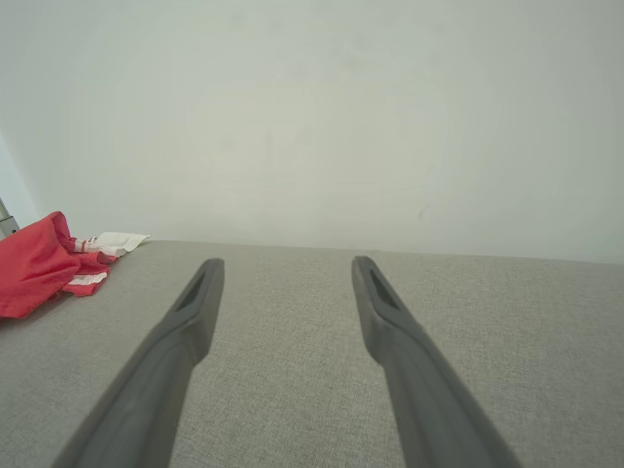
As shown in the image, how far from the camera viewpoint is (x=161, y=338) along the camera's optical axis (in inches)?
2.89

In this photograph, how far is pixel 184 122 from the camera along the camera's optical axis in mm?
640

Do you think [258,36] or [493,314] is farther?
[258,36]

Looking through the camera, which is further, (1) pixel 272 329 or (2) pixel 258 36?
(2) pixel 258 36

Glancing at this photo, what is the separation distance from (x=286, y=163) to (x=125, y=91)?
392 mm

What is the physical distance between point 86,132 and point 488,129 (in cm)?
84.9

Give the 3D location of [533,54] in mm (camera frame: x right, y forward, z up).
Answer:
(276, 413, 224)

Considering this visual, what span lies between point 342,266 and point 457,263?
128mm

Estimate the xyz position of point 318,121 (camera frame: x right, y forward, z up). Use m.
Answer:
(0.010, 0.543, 0.186)

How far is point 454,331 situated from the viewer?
9.91 inches

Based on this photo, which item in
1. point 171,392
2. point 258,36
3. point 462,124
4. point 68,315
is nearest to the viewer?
point 171,392

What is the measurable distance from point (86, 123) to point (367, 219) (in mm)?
701

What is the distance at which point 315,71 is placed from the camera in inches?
20.29

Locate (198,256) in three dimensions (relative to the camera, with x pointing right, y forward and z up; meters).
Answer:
(-0.170, 0.469, -0.033)

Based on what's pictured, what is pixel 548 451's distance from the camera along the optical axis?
0.533 ft

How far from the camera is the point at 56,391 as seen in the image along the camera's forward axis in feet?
0.82

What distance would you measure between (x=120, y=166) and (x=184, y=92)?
0.28 meters

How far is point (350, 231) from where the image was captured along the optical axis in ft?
1.95

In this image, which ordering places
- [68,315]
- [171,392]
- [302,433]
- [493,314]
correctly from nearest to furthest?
1. [171,392]
2. [302,433]
3. [493,314]
4. [68,315]

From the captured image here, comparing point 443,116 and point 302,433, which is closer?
point 302,433

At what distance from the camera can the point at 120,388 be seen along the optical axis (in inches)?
2.34

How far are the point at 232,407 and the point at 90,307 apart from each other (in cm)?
26.8

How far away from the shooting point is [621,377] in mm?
194
